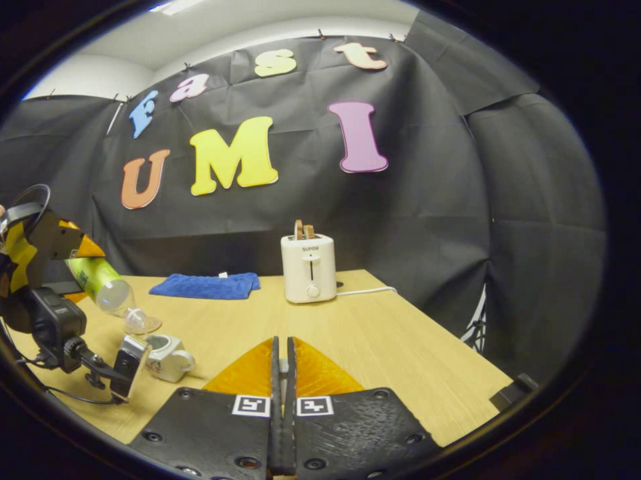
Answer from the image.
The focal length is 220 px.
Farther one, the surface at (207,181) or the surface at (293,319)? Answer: The surface at (207,181).
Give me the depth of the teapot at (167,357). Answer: That's 17.2 centimetres.
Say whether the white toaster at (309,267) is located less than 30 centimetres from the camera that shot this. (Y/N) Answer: N
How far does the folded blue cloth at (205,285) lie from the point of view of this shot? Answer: 61.2 centimetres.
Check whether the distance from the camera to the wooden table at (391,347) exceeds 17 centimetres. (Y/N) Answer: Y
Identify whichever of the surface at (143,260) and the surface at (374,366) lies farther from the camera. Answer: The surface at (143,260), by depth.
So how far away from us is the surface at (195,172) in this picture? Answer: I'd estimate 76.2 centimetres.
